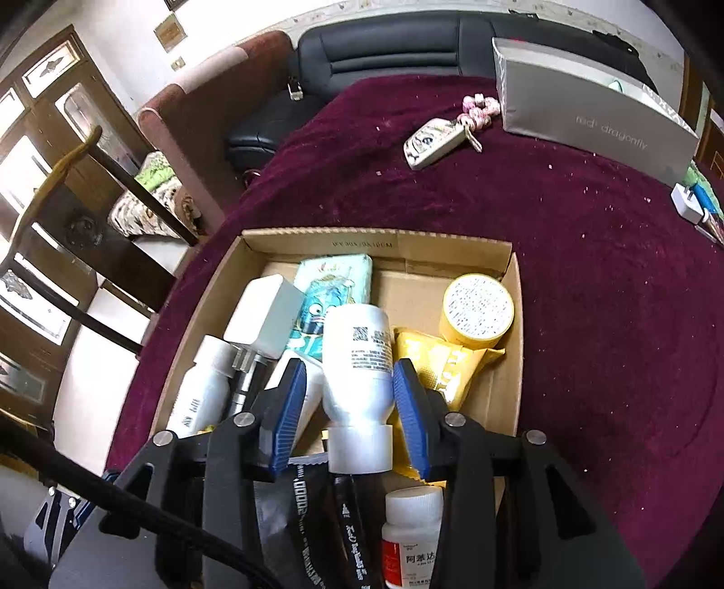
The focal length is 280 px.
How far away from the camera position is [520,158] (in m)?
0.222

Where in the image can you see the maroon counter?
(588, 295)

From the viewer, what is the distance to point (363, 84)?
0.404 meters

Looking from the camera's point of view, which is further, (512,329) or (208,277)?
(208,277)

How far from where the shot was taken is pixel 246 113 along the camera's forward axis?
1047mm

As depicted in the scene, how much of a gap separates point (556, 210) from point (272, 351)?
0.253 metres

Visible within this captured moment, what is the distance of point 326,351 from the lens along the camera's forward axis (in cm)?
12.9

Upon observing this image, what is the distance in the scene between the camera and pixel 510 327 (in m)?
0.131

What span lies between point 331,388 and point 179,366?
0.122 m

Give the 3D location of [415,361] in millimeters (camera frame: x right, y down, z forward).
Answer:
(33, 32, 133)

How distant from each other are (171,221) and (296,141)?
54.7 centimetres

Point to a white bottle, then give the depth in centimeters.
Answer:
[357,362], 11.8 centimeters

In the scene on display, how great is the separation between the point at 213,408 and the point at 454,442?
15.0 centimetres

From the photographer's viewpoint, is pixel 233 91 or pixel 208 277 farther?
pixel 233 91

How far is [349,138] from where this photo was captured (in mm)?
299

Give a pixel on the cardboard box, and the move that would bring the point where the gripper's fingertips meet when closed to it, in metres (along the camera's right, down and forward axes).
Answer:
[506,399], offset (0.078, 0.014, -0.014)

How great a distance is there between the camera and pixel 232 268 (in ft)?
0.677

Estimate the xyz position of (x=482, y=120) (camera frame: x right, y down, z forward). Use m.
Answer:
(0.156, -0.204, 0.247)

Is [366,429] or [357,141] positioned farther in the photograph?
[357,141]

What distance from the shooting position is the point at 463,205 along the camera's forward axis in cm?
21.2
